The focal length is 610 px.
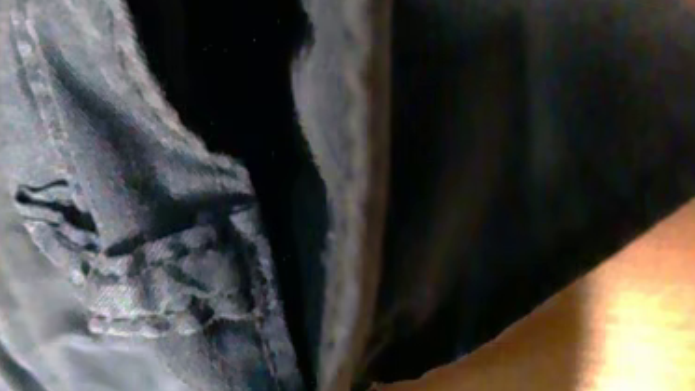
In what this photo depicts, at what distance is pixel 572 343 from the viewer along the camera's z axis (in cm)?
21.7

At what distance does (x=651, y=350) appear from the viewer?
8.13 inches

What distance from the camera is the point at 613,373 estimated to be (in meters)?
0.213

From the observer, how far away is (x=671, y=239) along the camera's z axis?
198 millimetres

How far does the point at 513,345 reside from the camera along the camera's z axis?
0.741ft

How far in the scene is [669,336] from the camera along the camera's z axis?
0.203 m

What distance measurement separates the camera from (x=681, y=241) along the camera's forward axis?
0.197 m
